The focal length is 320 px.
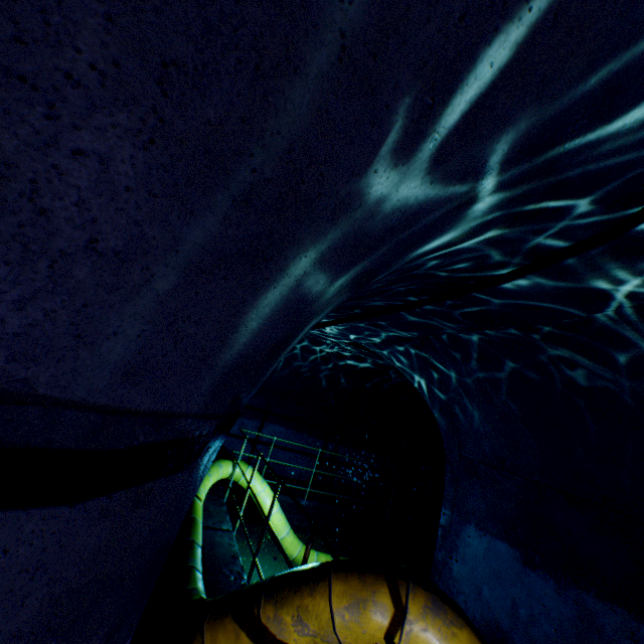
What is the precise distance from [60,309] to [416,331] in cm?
457

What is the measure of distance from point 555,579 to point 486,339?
9.73ft

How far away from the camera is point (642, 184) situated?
1.52m

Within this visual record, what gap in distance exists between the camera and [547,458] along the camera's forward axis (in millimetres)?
4242

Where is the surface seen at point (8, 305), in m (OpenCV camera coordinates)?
(-0.51, -0.03, 0.52)

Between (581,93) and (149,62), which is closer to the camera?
(149,62)

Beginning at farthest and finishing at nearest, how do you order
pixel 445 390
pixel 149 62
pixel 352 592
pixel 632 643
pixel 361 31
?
1. pixel 445 390
2. pixel 632 643
3. pixel 352 592
4. pixel 361 31
5. pixel 149 62

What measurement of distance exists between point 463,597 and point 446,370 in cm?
333

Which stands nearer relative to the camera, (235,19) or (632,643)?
(235,19)

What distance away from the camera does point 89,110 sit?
0.48m

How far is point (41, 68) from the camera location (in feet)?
1.42

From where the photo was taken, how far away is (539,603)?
395 centimetres

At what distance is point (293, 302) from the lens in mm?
1088

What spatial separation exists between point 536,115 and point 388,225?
1.79 feet

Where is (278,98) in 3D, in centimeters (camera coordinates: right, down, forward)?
(-8, -42, 61)

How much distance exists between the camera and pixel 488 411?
499 centimetres

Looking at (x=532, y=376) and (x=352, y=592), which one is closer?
(x=352, y=592)

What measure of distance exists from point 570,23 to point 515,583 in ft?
19.0

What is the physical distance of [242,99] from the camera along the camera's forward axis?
58 centimetres

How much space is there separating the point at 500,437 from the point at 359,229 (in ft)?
16.6

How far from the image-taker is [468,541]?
16.5 ft

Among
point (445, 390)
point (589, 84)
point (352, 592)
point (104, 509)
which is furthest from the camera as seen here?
point (445, 390)

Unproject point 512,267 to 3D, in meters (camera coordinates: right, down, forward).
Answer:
(1.53, -0.44, 2.59)
